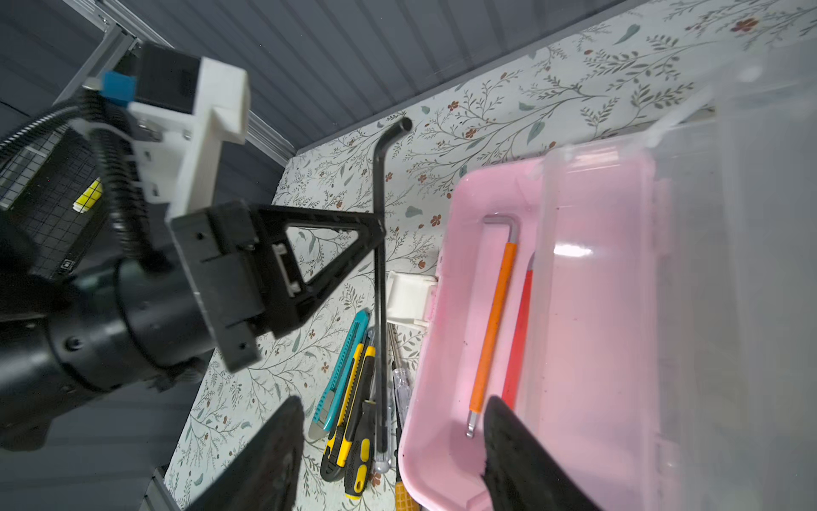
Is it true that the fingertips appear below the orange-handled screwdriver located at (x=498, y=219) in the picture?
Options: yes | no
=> yes
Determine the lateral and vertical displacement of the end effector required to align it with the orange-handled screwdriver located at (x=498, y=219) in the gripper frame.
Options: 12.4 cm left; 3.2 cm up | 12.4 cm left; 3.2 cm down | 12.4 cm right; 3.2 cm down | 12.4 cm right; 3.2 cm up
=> 12.4 cm right; 3.2 cm down
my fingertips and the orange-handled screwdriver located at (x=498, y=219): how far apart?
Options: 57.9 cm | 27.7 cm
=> 27.7 cm
